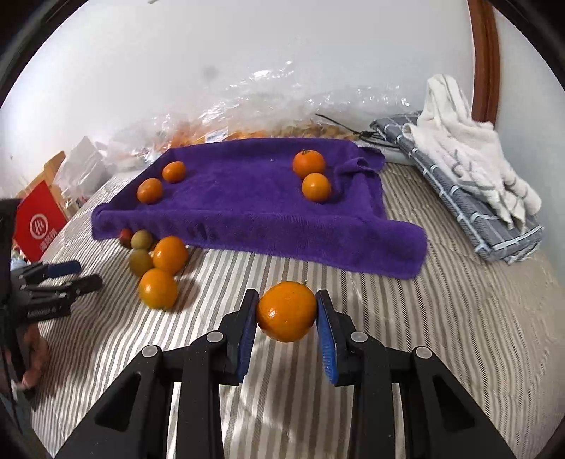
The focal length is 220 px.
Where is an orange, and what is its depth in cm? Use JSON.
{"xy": [287, 311], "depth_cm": 10.0}
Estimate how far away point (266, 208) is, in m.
0.233
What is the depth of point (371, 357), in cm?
6.5
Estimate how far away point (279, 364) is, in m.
0.121
